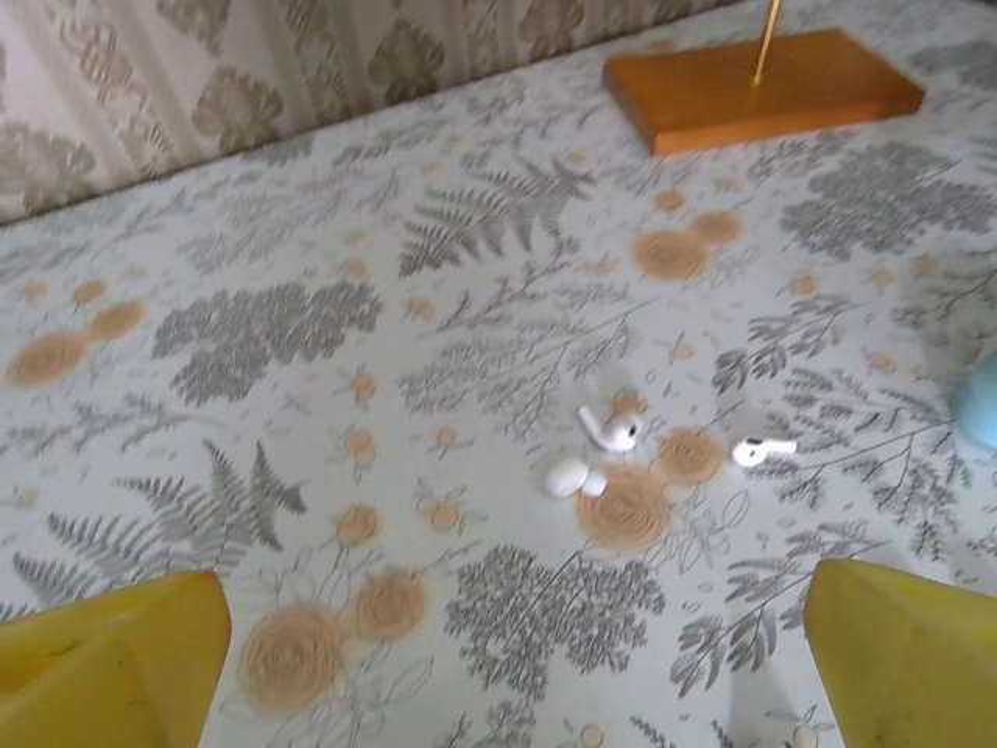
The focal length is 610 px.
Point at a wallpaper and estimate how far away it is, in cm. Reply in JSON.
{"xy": [126, 92], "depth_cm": 42.4}
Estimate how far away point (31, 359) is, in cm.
34.2
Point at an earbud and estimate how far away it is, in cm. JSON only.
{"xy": [614, 437], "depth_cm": 28.1}
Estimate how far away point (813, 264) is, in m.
0.36
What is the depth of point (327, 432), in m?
0.30
